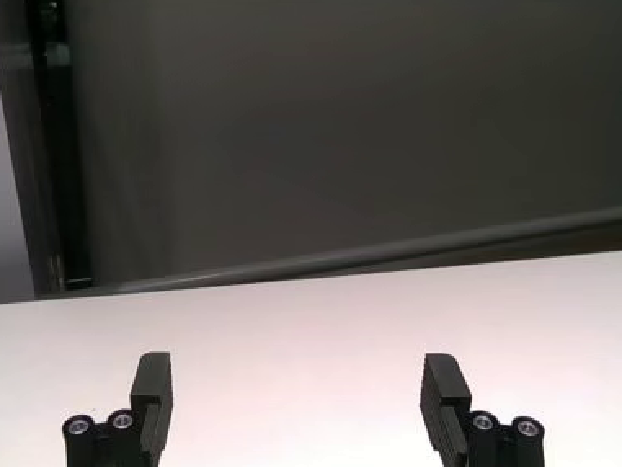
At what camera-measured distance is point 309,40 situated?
853 mm

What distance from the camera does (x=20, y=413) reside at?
327 mm

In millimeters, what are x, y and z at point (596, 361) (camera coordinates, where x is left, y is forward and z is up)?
(-162, 381, -73)

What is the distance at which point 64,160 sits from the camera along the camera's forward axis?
0.833 metres

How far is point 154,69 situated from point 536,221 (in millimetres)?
546

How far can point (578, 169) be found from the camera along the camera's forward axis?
1.105 meters

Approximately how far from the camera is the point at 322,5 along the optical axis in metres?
0.841

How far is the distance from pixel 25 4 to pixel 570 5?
779 millimetres

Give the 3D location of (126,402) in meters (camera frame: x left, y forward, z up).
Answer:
(0.099, 0.339, -0.090)

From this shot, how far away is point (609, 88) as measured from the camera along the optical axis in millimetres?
1061

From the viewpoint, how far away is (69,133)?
2.696 feet

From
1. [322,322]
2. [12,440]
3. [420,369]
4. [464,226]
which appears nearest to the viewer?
[12,440]

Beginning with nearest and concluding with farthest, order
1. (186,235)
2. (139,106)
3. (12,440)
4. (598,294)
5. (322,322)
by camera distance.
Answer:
(12,440) → (322,322) → (598,294) → (139,106) → (186,235)

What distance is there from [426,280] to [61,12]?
1.926 feet

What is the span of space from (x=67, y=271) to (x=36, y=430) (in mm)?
624

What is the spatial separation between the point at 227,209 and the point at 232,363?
1.816ft

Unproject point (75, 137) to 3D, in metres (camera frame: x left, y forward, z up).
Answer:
(0.314, 0.827, 0.127)

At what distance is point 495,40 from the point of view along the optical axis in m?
0.953

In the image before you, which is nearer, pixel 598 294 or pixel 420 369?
pixel 420 369

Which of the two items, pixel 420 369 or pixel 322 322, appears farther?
pixel 322 322

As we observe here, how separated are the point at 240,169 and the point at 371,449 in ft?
2.050

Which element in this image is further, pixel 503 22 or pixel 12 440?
pixel 503 22

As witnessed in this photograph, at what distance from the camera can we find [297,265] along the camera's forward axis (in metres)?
0.762
